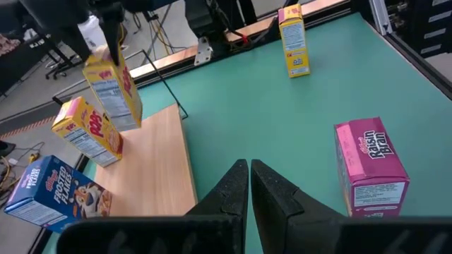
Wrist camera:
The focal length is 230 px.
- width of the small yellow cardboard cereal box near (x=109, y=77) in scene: 0.06 m
